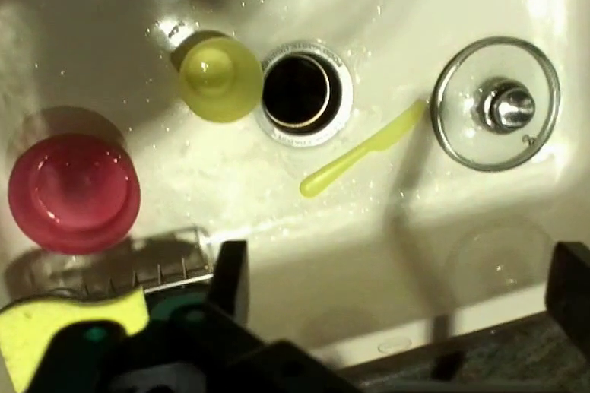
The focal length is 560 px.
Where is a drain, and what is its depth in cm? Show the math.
Position in the image: (307, 89)
Edges: (299, 146), (312, 43)
Size in the image = sqrt((312 - 299)^2 + (146 - 43)^2) = 104 px
Real size: about 11.1 cm
Distance = focal length * real size / size in the image = 560 * 11.1 / 104 = 59.8 cm
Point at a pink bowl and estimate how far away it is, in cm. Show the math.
Position in the image: (74, 190)
Edges: (74, 134), (74, 254)
Size in the image = 254 - 134 = 120 px
Real size: about 12.0 cm
Distance = focal length * real size / size in the image = 560 * 12.0 / 120 = 56.0 cm
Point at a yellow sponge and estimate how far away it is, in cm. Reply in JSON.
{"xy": [27, 323], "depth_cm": 44.6}
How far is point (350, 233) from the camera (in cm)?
64.8
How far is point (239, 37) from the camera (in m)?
0.573
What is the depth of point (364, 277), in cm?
57.1
